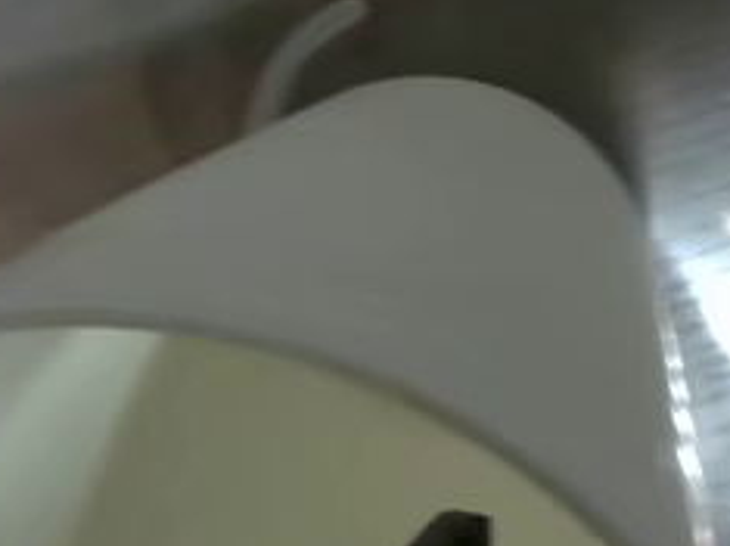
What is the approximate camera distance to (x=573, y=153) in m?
0.13

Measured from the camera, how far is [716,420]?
15.0 centimetres

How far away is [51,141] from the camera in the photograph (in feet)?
0.53

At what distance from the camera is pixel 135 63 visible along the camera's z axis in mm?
152

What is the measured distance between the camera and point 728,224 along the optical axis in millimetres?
137

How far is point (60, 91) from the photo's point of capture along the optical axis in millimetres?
157

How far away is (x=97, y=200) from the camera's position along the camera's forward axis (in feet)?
0.54

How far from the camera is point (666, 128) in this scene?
0.438 ft

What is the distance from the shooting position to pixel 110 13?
150 mm
